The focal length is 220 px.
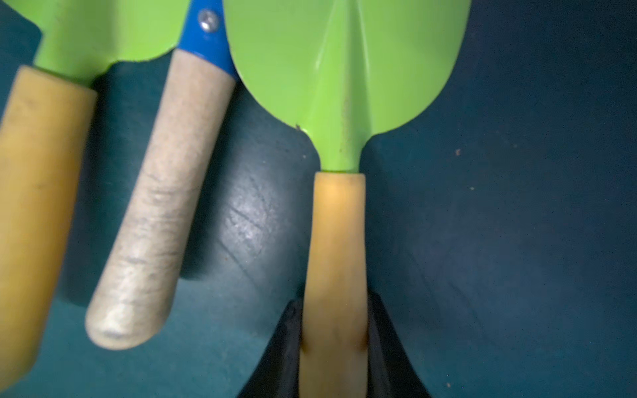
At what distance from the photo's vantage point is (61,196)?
0.239ft

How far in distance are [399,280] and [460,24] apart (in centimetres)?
8.7

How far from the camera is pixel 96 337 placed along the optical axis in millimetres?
70

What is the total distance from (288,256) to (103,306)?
0.196ft

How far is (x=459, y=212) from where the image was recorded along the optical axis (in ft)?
0.29

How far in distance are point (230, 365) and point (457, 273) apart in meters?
0.11

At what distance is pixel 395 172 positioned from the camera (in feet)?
0.28

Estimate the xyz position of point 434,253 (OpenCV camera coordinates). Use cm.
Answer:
(4.7, 2.4, 9.1)

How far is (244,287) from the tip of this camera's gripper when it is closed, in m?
0.04

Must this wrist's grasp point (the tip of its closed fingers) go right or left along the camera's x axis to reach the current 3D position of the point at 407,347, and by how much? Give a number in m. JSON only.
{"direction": "right", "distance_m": 0.035}

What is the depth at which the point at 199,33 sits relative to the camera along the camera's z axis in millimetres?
66

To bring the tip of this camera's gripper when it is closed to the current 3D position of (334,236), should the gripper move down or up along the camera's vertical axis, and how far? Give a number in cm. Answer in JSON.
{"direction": "up", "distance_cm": 3.7}

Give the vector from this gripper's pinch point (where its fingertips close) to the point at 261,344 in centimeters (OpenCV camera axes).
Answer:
(-3.1, 1.4, 0.6)

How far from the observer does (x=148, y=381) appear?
0.10m

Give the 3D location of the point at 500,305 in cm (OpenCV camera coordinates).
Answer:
(7.8, 4.6, 9.5)

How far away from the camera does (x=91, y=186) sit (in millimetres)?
85

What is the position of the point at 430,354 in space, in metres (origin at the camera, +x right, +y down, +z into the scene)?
(0.050, 0.068, 0.100)

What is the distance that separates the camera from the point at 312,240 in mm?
76

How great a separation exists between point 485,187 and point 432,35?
0.06 metres

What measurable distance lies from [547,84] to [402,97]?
0.05 metres

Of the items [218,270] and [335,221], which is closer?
[335,221]

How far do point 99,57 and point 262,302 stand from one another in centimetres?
10.1

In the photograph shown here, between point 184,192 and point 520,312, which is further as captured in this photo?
point 520,312

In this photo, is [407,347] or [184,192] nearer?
[184,192]

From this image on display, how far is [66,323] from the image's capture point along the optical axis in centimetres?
9.9
